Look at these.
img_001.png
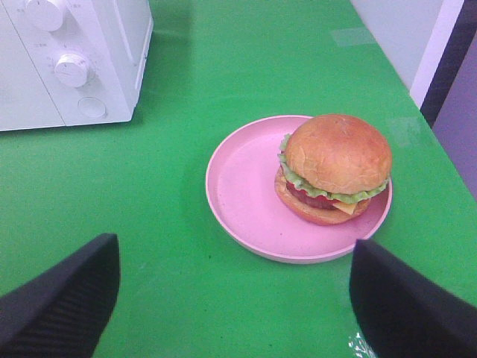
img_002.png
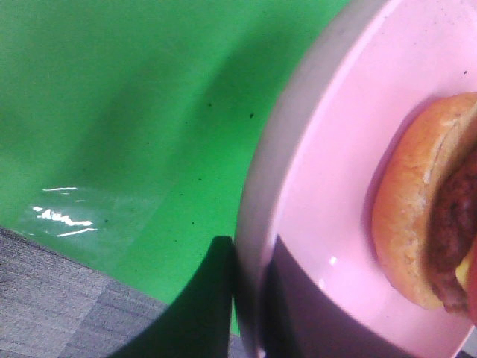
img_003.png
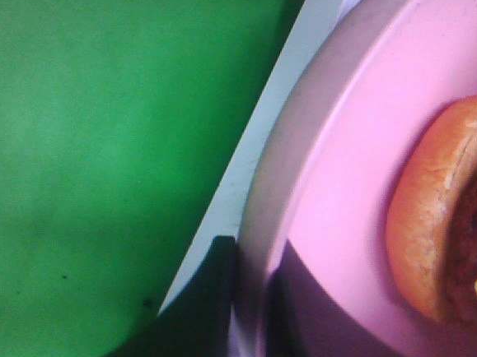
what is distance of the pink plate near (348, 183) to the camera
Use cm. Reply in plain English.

The pink plate near (348, 183) sits about 14.2 cm away.

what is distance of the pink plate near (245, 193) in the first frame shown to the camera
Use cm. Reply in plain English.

The depth is 44.2 cm.

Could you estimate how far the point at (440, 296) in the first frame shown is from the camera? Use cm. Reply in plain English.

It's about 8.5 cm away.

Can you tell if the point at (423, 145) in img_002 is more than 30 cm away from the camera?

No

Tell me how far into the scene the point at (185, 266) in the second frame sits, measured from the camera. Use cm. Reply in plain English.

The camera is 24.5 cm from the point at (185, 266) in the second frame.

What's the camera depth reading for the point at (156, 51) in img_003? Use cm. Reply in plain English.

20.6 cm.

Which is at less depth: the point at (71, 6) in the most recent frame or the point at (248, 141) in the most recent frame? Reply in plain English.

It's the point at (71, 6) in the most recent frame.

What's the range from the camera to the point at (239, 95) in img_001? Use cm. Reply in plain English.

58.2 cm.

